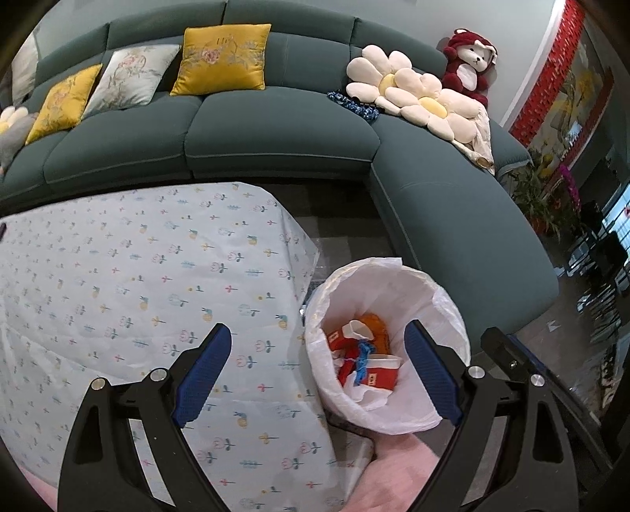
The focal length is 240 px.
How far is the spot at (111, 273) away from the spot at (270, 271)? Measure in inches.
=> 10.1 inches
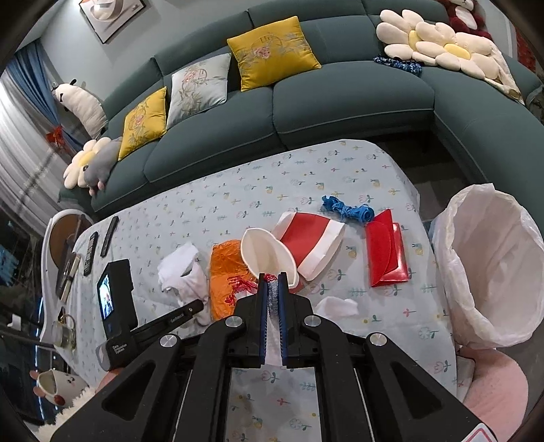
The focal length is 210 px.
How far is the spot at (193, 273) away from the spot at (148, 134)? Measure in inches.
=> 45.0 inches
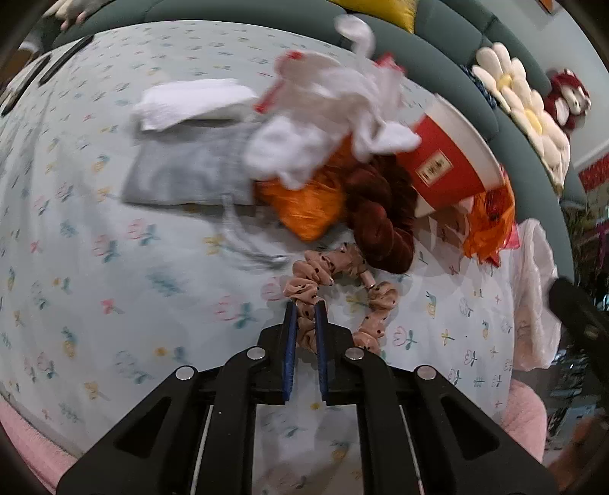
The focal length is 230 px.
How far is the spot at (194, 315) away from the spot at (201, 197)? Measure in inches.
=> 2.8 inches
